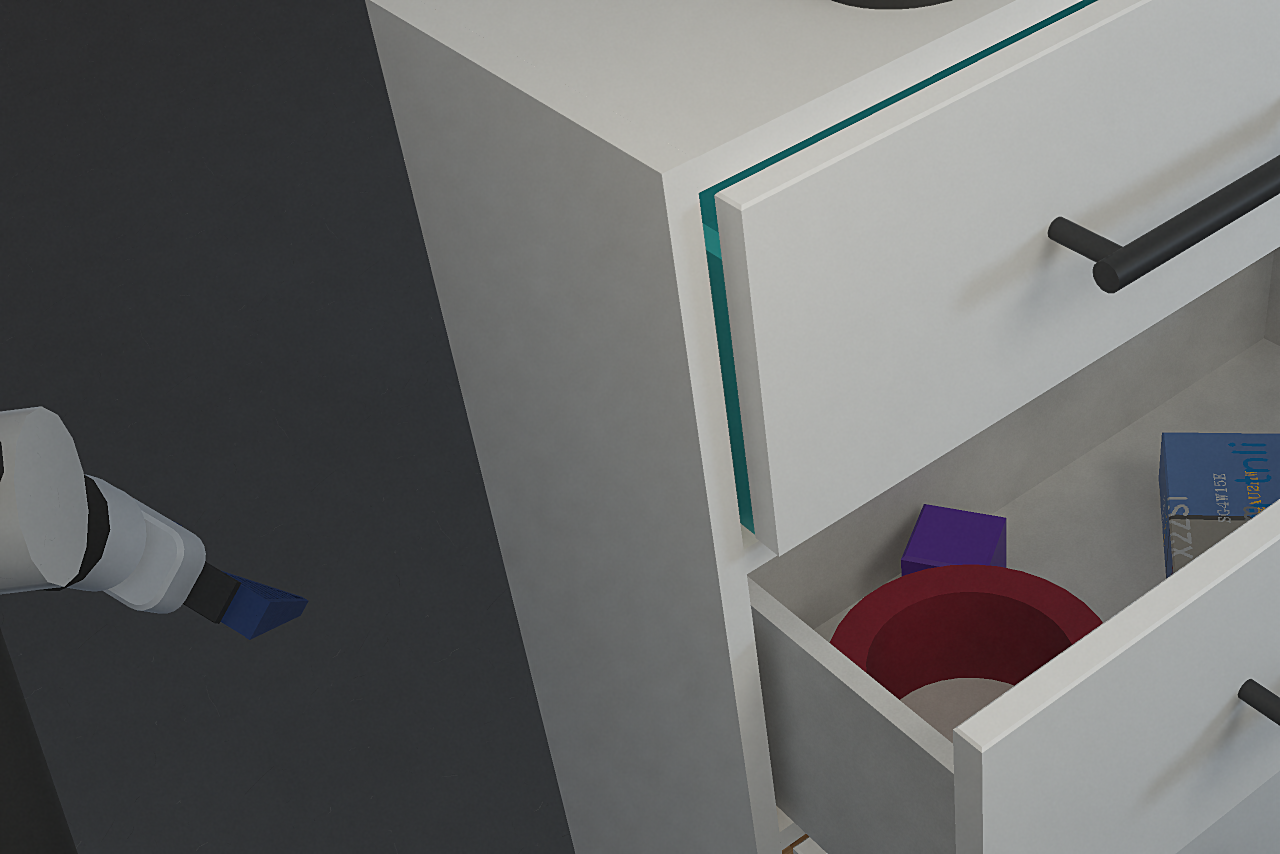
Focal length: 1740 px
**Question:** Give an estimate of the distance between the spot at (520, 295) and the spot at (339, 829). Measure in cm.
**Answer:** Roughly 57.8 centimetres.

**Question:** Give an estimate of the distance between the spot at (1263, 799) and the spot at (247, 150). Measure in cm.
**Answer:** Roughly 122.5 centimetres.

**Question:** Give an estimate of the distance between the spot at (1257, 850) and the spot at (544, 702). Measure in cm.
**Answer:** Roughly 40.0 centimetres.

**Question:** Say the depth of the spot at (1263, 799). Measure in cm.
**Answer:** Roughly 88.3 centimetres.

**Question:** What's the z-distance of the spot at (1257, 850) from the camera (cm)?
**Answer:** Roughly 91.0 centimetres.

